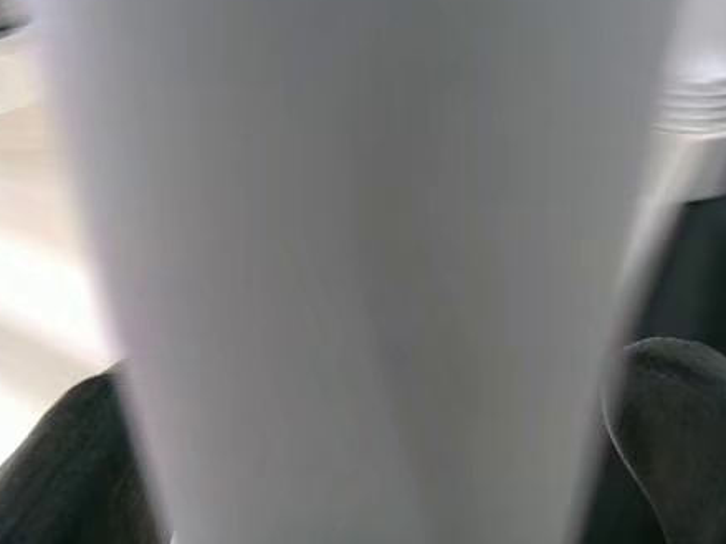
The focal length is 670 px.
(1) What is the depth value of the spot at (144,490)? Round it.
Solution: about 7 centimeters
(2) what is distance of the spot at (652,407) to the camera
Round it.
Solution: about 8 centimeters
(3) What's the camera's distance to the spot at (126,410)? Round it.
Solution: about 7 centimeters
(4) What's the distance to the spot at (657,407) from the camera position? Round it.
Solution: about 8 centimeters
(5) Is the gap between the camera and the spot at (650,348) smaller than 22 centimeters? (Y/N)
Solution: Y
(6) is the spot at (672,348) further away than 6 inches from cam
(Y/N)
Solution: N
